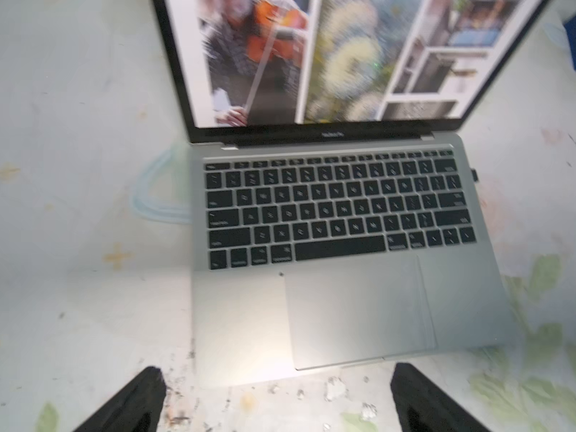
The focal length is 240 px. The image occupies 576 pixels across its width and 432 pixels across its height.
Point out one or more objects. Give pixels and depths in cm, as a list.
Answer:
- wireless mouse receiver [476, 175]: 29.3 cm

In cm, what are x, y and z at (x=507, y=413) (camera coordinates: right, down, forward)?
(21.0, 17.6, 22.9)

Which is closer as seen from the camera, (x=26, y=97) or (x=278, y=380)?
(x=278, y=380)

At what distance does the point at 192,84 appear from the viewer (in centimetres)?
20.5

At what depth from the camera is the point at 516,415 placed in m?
0.230

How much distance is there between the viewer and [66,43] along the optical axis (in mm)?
274

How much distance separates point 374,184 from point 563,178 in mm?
243

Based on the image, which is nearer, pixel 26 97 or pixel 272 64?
pixel 272 64

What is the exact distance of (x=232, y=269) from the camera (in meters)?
0.226

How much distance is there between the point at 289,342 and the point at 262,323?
2.9 cm

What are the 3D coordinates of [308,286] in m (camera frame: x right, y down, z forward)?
(0.019, 0.064, 0.232)

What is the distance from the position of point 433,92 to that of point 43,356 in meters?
0.416

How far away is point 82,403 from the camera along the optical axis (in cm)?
18.6

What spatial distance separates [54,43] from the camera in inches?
10.70

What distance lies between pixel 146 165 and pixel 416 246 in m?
0.290

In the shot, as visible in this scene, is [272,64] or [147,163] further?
[147,163]

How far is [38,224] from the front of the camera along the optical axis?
0.718 ft

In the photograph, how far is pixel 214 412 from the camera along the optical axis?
7.75 inches
